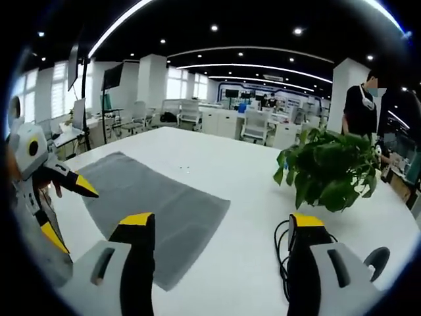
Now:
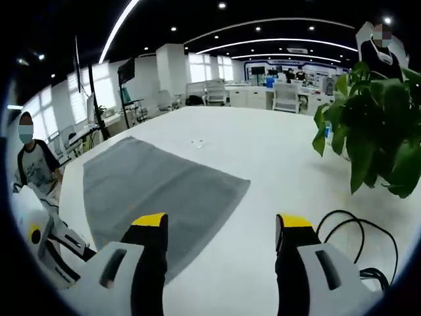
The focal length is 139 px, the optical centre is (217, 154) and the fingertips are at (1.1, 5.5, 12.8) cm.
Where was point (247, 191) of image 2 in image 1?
[228, 209]
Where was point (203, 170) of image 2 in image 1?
[194, 192]
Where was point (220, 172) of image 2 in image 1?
[207, 194]
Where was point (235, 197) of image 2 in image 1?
[220, 215]
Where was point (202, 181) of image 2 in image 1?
[195, 201]
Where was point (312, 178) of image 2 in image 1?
[273, 201]
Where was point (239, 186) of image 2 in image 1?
[222, 206]
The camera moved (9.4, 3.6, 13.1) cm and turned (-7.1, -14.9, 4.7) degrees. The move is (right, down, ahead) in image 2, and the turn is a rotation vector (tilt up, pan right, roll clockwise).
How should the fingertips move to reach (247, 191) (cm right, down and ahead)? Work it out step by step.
Same point in image 1: (228, 209)
Lens distortion: small
With the camera's turn undone = (228, 209) rotated by (7.1, 14.9, -4.7) degrees = (269, 190)
Disparity in x = 269 - 247 = 22 px
Pixels from centre = 269 - 217 = 52 px
Depth = (focal length × move right - pixels from centre × move ahead) / disparity = (139 × 9.4 - 52 × 13.1) / 22 = (1306.6 - 681.2) / 22 = 625.4 / 22 = 28.4 cm
Right of the camera ≈ 6.4 cm
Down from the camera ≈ 7.9 cm
From the fingertips = (right, down, depth) - fingertips = (6.4, 7.9, 28.4) - (1.1, 5.5, 12.8) = (5.3, 2.4, 15.6) cm
Would closing now pinch that exact spot? no
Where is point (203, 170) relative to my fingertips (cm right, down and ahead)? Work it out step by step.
Same point in image 1: (194, 192)
Lens distortion: small
With the camera's turn undone = (194, 192) rotated by (7.1, 14.9, -4.7) degrees = (233, 174)
Disparity in x = 233 - 203 = 30 px
Pixels from centre = 233 - 217 = 16 px
Depth = (focal length × move right - pixels from centre × move ahead) / disparity = (139 × 9.4 - 16 × 13.1) / 30 = (1306.6 - 209.6) / 30 = 1097 / 30 = 36.6 cm
Right of the camera = (x - centre x) × depth / focal length = (203 - 217) × 36.6 / 139 = -3.7 cm
Down from the camera = (y - centre y) × depth / focal length = (170 - 154) × 36.6 / 139 = 4.2 cm
From the fingertips = (right, down, depth) - fingertips = (-3.7, 4.2, 36.6) - (1.1, 5.5, 12.8) = (-4.8, -1.3, 23.8) cm
Would closing now pinch that exact spot? no
